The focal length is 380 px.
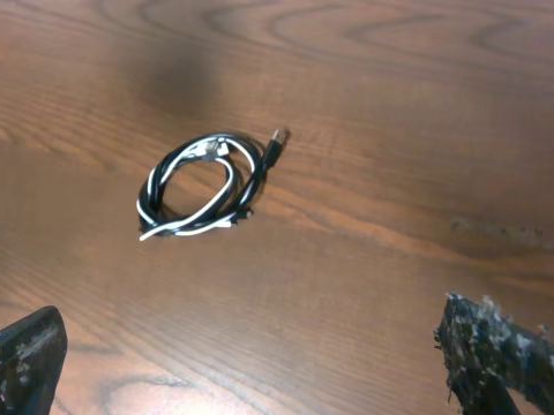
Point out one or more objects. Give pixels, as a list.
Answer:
- cables (152, 197)

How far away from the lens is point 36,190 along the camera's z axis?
17.64 inches

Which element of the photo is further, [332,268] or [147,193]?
[147,193]

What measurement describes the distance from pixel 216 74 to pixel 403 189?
26.4 centimetres

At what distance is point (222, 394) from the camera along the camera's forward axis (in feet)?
1.12

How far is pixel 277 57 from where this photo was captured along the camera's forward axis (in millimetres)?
460

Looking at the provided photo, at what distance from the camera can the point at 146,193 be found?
0.41 meters

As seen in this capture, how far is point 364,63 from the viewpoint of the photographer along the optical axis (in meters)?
0.44

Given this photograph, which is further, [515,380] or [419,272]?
[419,272]

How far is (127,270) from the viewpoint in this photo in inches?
15.51

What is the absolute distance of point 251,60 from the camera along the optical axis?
0.46 metres

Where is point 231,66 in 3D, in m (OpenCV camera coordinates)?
(-0.058, -0.178, 0.467)

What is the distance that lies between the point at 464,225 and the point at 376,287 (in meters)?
0.10

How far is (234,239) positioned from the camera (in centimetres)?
38.9

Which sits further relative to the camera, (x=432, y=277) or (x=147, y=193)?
(x=147, y=193)

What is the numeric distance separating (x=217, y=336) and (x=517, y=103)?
377 mm

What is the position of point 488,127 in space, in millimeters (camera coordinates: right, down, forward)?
(210, -80, 391)

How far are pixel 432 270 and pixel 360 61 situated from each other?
24.6 centimetres
